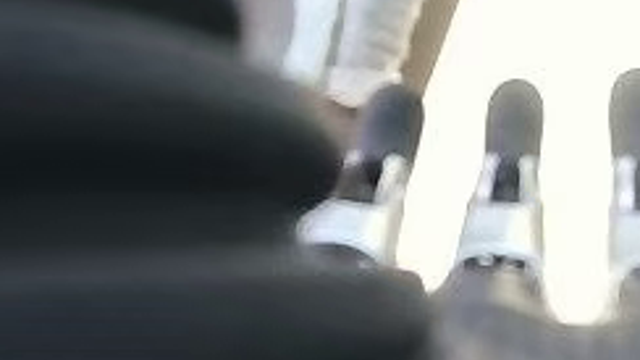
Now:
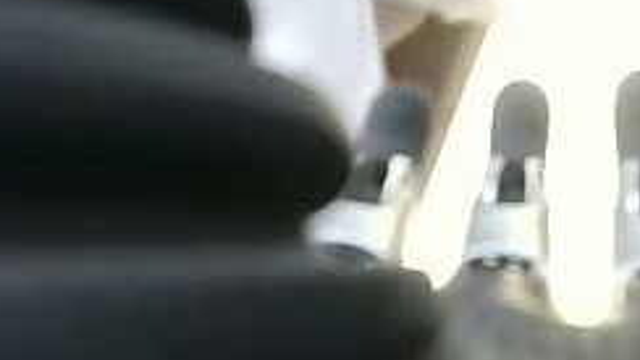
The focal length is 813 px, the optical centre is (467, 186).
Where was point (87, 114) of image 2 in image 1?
on the gripper
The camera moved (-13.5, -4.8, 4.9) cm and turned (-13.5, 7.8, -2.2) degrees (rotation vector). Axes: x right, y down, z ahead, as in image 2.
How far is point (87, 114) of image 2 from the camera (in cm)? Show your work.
Match in image 1: it moves with the camera, so can't triangulate
Depth ≈ 6.5 cm
